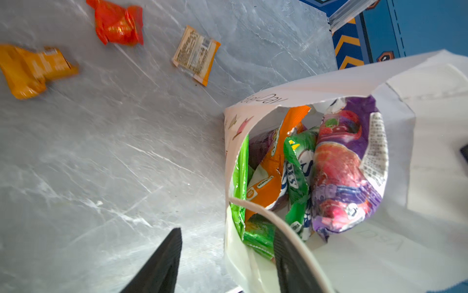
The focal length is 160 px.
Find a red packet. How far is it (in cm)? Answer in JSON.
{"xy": [119, 22], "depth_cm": 26.6}
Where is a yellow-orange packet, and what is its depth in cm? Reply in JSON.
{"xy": [194, 57], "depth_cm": 33.8}
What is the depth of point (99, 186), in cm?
25.3
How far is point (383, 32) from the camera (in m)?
0.545
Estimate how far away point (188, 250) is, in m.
0.296
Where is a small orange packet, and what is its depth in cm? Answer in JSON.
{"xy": [43, 69], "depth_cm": 23.0}
